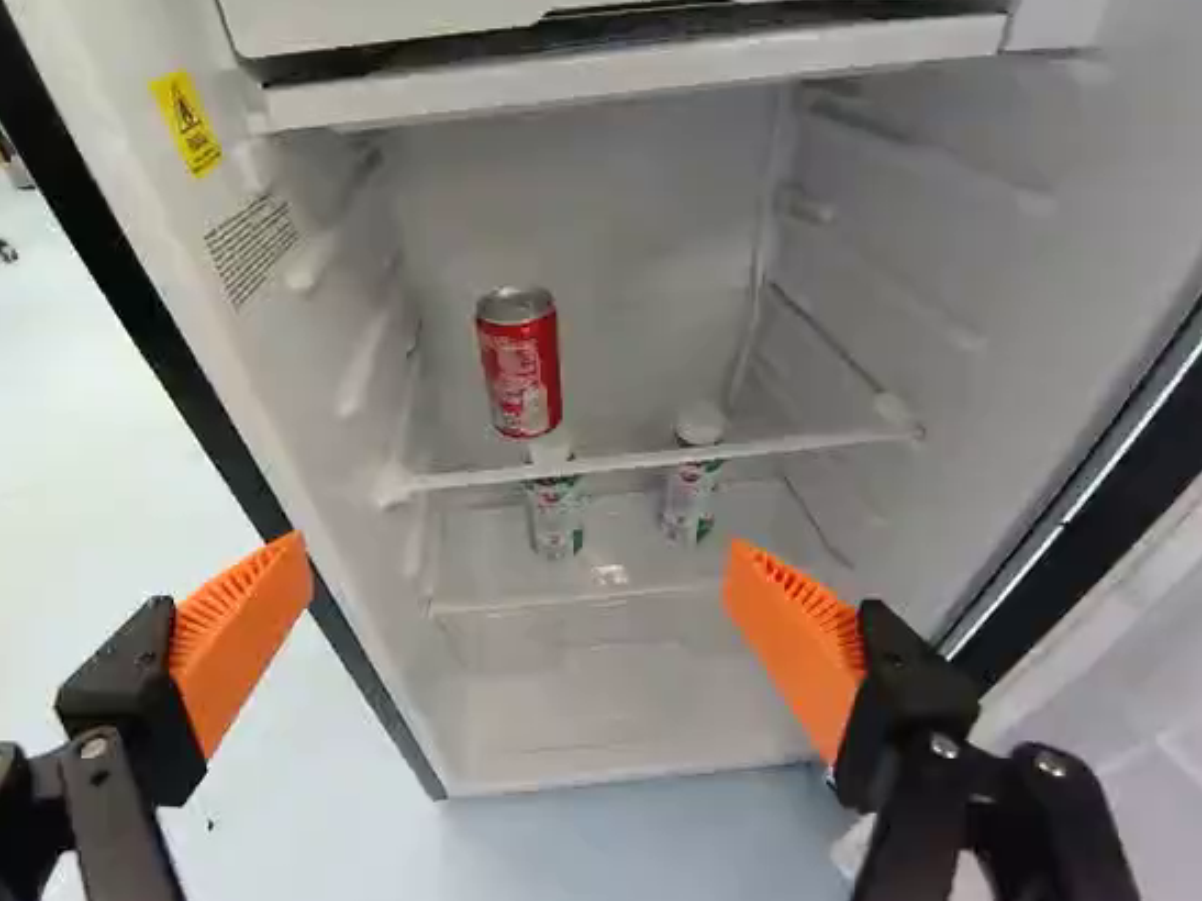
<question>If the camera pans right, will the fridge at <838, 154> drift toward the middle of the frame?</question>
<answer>Yes.</answer>
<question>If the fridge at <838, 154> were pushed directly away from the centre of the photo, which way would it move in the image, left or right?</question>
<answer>Right.</answer>
